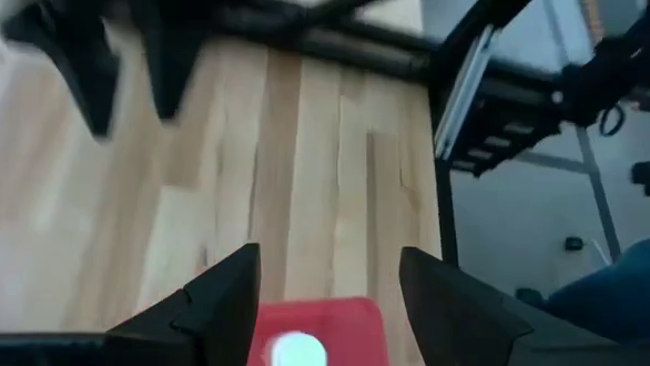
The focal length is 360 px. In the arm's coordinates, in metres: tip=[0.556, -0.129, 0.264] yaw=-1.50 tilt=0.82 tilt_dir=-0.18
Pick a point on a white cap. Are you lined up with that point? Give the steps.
White cap: at (300, 358)
Going straight down, the gripper lands at: (244, 336)
Error right in the image ~ 0.035 m
Error up in the image ~ -0.021 m
Image right, in the arm's axes = (cos(yaw), sin(yaw)) = (cos(-1.50), sin(-1.50)) = (0.071, -0.997)
Image up, in the arm's axes = (-sin(yaw), cos(yaw)) = (0.997, 0.071)
Move = error right * image right + error up * image up = 0.035 * (0.071, -0.997) + (-0.021) * (0.997, 0.071) = (-0.018, -0.036) m
Goal = tip + move = (0.556, -0.129) + (-0.018, -0.036) = (0.538, -0.165) m
Distance to move = sqrt((-0.018)**2 + (-0.036)**2) = 0.040 m
Lined up (within 0.02 m)? 0.040 >= 0.02, so no
